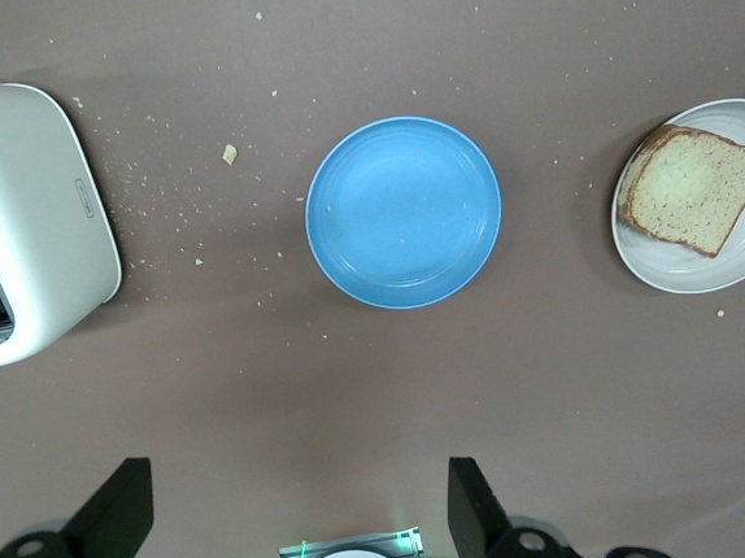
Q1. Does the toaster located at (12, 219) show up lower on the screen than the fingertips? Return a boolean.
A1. False

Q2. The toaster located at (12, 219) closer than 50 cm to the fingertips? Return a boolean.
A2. True

